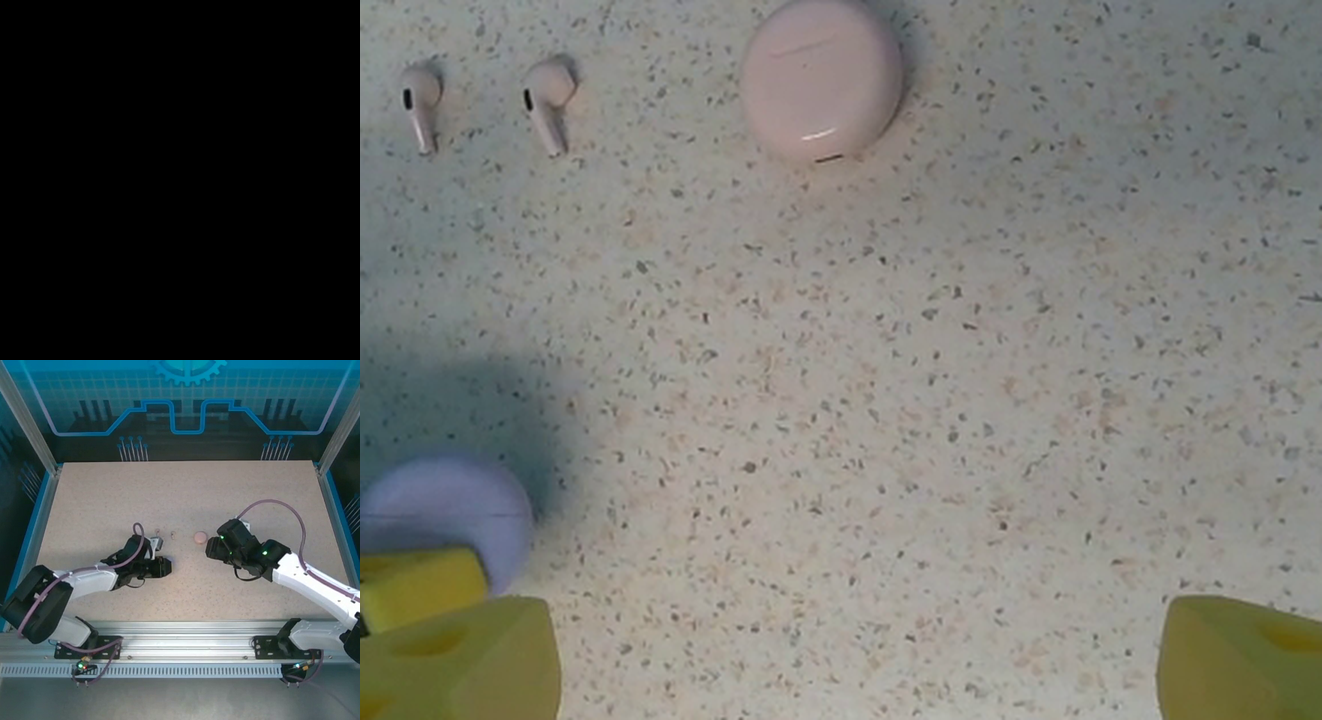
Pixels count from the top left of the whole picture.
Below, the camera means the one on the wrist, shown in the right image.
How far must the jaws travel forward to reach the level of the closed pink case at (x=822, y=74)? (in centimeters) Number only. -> 18.7
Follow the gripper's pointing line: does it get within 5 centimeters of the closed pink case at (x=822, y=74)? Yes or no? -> yes
